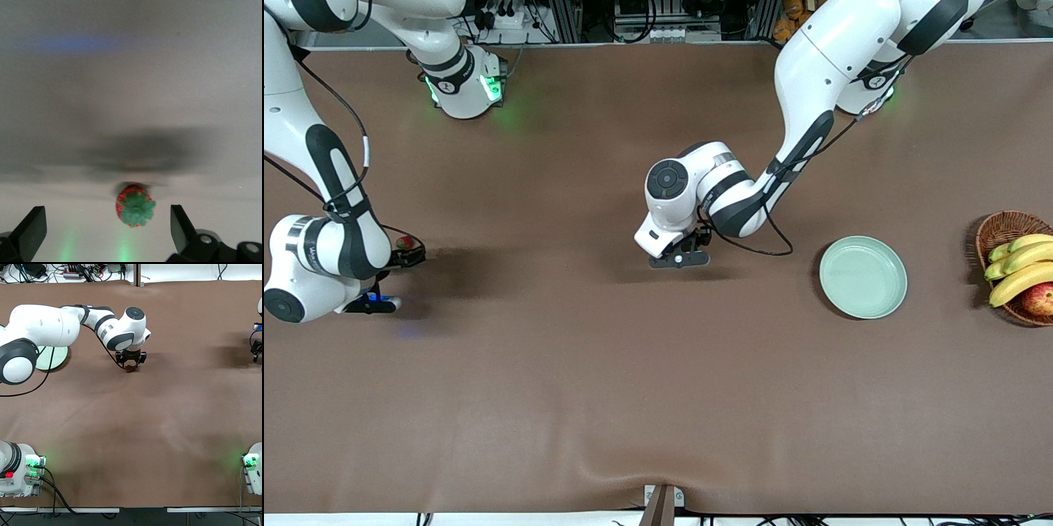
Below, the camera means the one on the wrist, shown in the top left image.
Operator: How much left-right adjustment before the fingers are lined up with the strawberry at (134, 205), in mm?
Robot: right: 20
